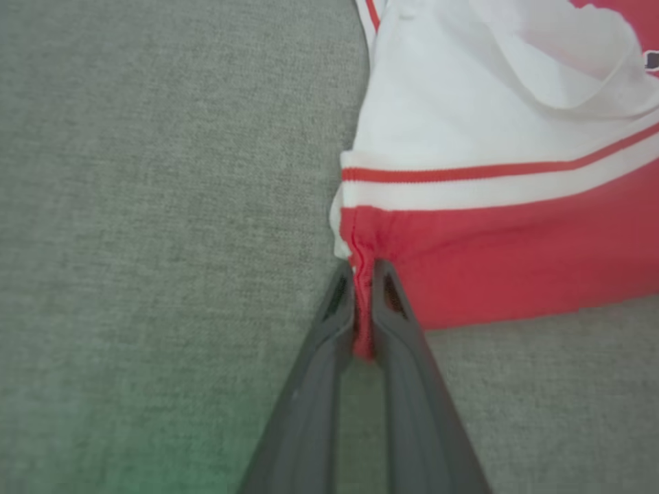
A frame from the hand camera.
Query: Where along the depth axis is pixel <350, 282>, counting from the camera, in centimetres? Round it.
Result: 9
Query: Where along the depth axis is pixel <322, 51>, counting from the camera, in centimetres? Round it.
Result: 13
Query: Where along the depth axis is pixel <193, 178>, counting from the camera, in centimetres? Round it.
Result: 10
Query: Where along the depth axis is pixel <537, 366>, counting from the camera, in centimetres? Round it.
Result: 9
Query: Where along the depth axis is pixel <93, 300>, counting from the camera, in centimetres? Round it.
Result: 9
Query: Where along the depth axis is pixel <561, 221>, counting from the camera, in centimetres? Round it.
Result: 11
